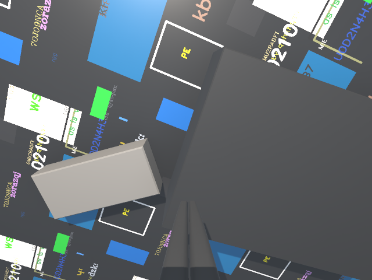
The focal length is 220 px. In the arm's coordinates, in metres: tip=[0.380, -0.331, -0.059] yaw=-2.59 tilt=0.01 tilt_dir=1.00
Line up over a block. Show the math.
Block: at (99, 179)
Going straight down, the gripper lands at: (187, 176)
Gap right in the image ≈ -0.082 m
Gap up in the image ≈ -0.021 m
Image right, in the arm's axes = (cos(yaw), sin(yaw)) = (cos(-2.59), sin(-2.59)) = (-0.852, -0.524)
Image up, in the arm's axes = (-sin(yaw), cos(yaw)) = (0.524, -0.852)
Move = gap right × image right + gap up × image up = -0.082 × (-0.852, -0.524) + (-0.021) × (0.524, -0.852) = (0.059, 0.061) m
New position = tip + move = (0.380, -0.331) + (0.059, 0.061) = (0.439, -0.270) m
Distance to move = √(0.059² + 0.061²) = 0.085 m
Lined up already (within 0.02 m)? 0.085 ≥ 0.02, so no
